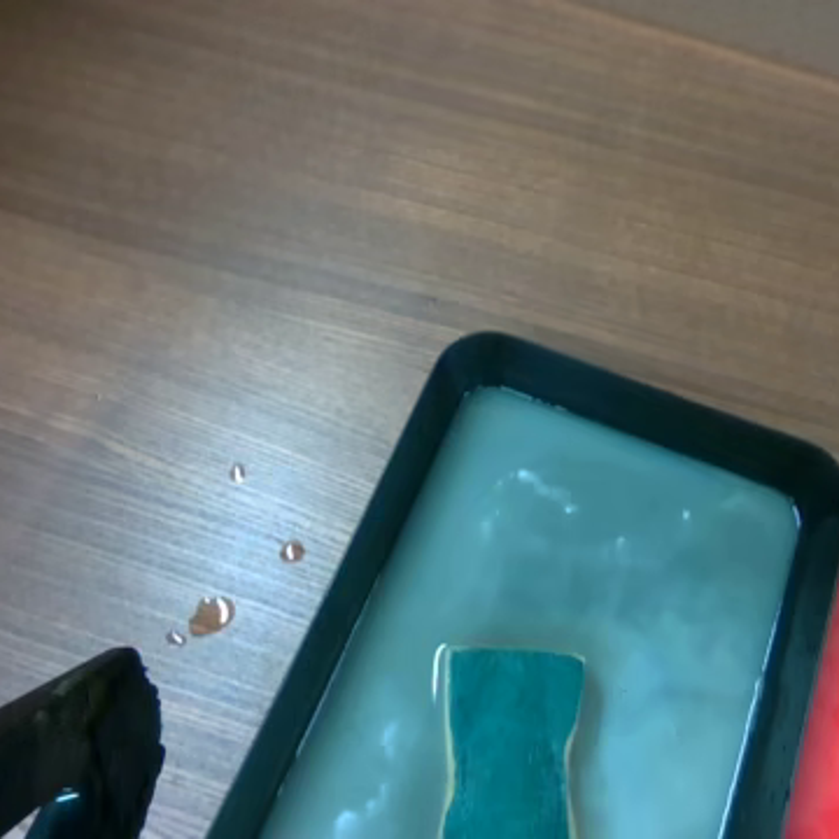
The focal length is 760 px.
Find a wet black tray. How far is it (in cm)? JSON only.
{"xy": [490, 360], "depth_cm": 35.4}
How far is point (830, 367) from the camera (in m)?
0.391
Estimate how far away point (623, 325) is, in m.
0.395
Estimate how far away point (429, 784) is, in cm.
30.2
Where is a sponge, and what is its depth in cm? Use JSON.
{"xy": [516, 688], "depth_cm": 29.0}
